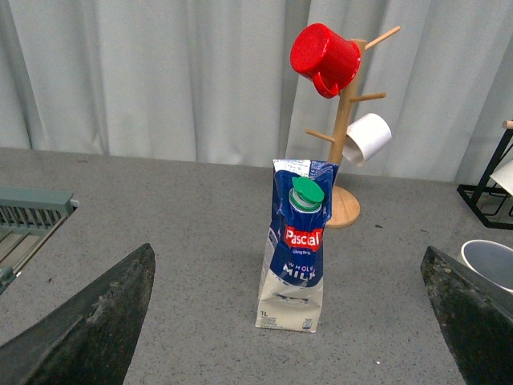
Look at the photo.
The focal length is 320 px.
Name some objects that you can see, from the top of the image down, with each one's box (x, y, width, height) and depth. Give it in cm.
red mug: [290, 23, 71, 76], 40.1 cm
wooden mug tree: [305, 26, 95, 202], 59.2 cm
white cup: [342, 113, 50, 53], 52.0 cm
black metal rack: [457, 121, 56, 108], 64.3 cm
white cup: [491, 160, 22, 36], 54.3 cm
blue milk carton: [256, 160, 82, 173], 31.6 cm
gray plastic crate: [0, 186, 74, 108], 59.7 cm
white cup: [458, 240, 55, 54], 40.4 cm

